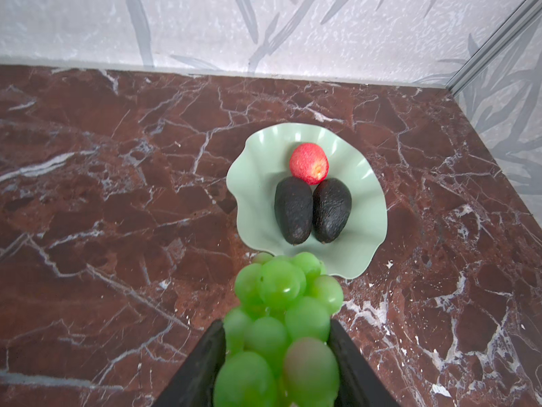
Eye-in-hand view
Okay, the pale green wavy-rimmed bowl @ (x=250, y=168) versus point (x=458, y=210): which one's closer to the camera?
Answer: The pale green wavy-rimmed bowl @ (x=250, y=168).
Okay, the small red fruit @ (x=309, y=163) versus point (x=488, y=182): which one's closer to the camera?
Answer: The small red fruit @ (x=309, y=163).
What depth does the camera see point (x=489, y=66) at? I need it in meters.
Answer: It's about 0.593 m away.
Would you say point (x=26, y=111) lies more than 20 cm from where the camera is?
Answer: yes
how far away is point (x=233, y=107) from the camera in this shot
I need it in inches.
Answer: It's roughly 17.0 in from the lens.
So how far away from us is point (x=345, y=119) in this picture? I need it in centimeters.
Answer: Depth: 48.5 cm.
